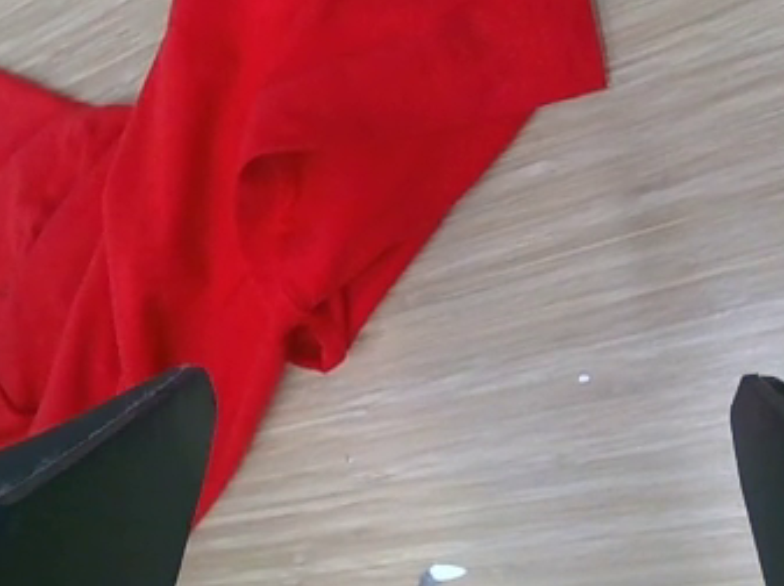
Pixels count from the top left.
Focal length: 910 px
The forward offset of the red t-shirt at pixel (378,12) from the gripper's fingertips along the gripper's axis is 198 millimetres.
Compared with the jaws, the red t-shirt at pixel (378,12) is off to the left.
